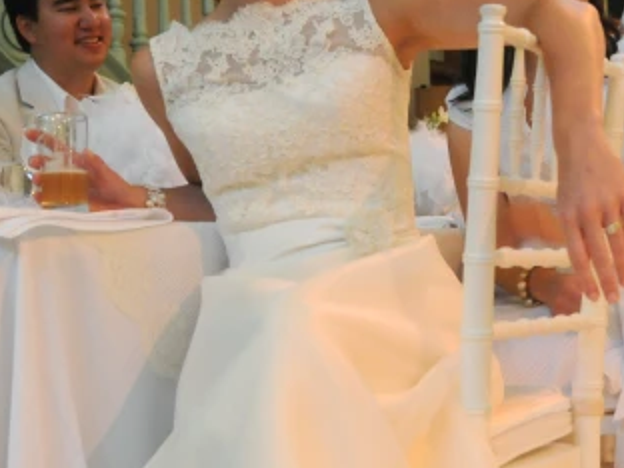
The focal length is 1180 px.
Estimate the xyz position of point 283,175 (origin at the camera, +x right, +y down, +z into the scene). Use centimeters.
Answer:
(-4, -8, 160)

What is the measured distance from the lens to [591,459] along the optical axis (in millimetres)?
1587

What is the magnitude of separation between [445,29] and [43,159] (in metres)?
0.57

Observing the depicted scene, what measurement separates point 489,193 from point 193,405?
41cm

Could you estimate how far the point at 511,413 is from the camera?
148cm

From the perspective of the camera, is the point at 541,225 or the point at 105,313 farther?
the point at 541,225

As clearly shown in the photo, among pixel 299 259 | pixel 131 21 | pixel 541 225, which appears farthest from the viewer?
pixel 131 21

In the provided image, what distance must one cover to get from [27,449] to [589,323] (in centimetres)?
72

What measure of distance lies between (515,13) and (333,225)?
0.37 meters

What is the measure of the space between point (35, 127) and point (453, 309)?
2.03ft

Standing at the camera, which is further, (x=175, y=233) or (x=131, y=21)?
(x=131, y=21)

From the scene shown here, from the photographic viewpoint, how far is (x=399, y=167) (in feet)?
5.29

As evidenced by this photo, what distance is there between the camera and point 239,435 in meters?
1.20

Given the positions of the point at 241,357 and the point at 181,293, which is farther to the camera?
the point at 181,293

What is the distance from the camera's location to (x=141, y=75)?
1.85m

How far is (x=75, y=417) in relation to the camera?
54.8 inches

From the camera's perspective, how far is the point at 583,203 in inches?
52.9

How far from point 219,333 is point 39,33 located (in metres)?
1.75

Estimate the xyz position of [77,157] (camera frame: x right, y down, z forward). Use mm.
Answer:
(-327, -108, 1662)

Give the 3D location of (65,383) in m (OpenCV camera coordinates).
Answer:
(-0.28, 0.17, 1.38)

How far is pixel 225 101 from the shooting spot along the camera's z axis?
164 cm

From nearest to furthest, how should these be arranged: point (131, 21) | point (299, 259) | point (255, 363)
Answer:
point (255, 363)
point (299, 259)
point (131, 21)

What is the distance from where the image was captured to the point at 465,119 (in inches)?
78.6
